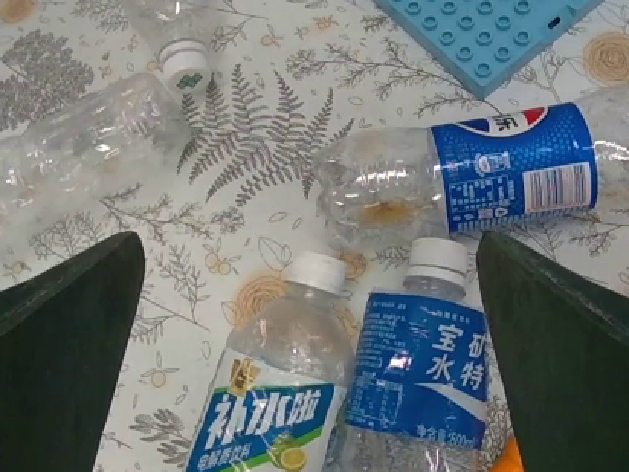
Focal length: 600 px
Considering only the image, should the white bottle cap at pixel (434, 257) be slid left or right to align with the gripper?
left
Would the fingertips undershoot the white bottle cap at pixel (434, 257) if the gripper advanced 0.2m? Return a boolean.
false
